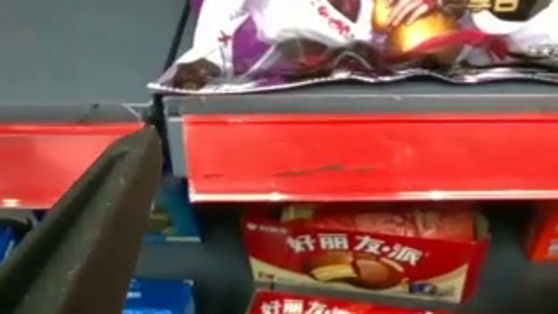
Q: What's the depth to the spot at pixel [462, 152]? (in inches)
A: 9.6 in
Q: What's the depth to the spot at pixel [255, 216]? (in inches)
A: 22.2 in
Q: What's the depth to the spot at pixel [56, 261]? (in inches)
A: 3.5 in
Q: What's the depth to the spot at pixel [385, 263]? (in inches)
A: 22.0 in
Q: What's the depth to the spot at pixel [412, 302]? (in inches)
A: 23.3 in
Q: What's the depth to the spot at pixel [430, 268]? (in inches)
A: 21.8 in
